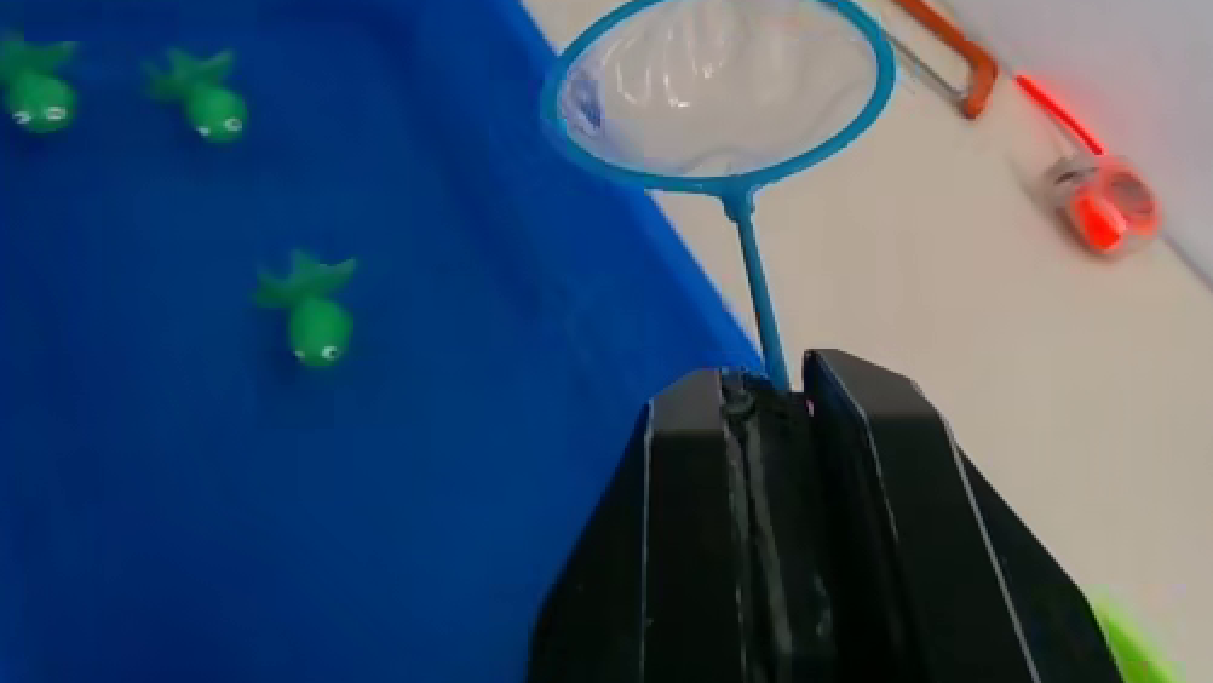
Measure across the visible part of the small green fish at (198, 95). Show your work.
True size ≈ 2.8 cm
Edges: (151, 95), (238, 95)
Size in pixels = 238 - 151 = 87 px
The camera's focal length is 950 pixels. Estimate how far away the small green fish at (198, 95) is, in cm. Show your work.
Distance from the camera = focal length · true size / size in pixels = 950 · 2.8 / 87 = 30.6 cm
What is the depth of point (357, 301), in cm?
30.3
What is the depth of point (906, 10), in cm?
62.7
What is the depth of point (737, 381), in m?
0.083
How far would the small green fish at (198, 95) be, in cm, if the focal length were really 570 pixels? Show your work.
Distance from the camera = focal length · true size / size in pixels = 570 · 2.8 / 87 = 18.3 cm
